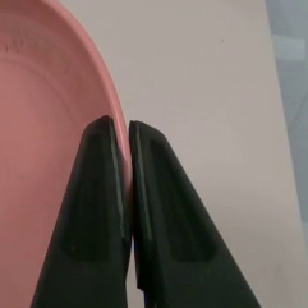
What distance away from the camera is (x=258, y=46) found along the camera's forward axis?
1.815 ft

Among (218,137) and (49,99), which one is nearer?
(49,99)

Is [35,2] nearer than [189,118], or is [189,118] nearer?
[35,2]

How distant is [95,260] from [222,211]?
32.9 cm

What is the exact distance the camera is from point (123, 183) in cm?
10.8

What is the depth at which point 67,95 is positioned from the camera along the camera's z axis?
5.91 inches

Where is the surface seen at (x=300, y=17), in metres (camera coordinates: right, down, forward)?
(0.248, -0.236, 0.763)

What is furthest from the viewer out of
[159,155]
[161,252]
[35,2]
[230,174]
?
[230,174]

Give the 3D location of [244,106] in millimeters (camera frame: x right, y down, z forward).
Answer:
(98, -54, 489)

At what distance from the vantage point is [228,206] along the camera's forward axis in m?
0.41

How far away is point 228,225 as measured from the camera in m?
0.39

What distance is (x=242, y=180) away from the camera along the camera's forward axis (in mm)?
426

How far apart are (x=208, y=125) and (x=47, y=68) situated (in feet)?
1.07

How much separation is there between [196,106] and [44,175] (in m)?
0.35

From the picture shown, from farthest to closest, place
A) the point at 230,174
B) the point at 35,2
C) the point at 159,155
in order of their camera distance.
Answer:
the point at 230,174, the point at 35,2, the point at 159,155

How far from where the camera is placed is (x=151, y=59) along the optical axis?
1.743ft

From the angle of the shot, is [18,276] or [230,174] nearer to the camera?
[18,276]

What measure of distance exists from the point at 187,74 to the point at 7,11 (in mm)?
375

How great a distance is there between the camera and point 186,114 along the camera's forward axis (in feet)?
1.56

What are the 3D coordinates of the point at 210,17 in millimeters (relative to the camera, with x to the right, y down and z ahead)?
(74, -187, 587)

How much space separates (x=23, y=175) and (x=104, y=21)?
0.46 m

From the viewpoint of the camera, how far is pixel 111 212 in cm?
9.4
